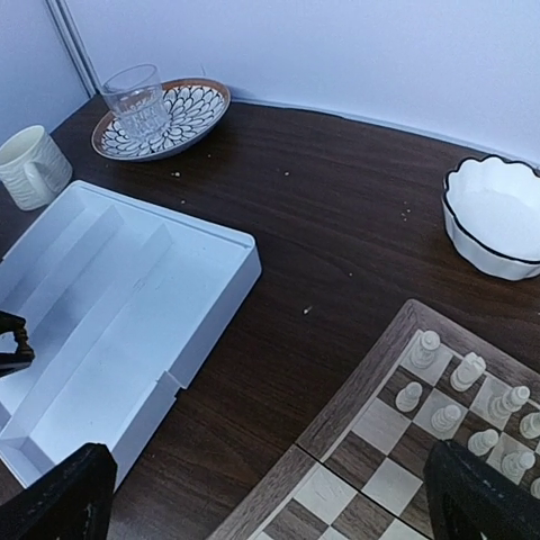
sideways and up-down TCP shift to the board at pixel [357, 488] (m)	right: 0.06; down: 0.13
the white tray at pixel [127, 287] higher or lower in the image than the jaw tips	higher
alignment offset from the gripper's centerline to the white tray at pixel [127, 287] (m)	left: 0.13; down: 0.07
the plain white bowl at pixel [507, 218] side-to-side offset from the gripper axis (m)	right: 0.25
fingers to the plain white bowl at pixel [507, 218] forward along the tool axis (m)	0.26
